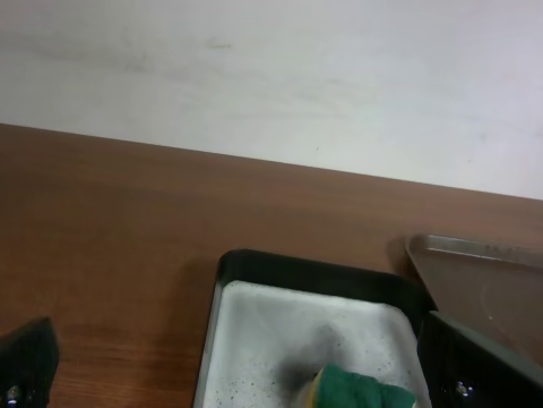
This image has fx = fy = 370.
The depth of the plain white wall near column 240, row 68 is 548 millimeters.
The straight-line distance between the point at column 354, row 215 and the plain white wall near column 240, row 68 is 273 millimeters.
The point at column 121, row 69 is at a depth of 533 millimeters.
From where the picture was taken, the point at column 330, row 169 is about 642 millimeters away.
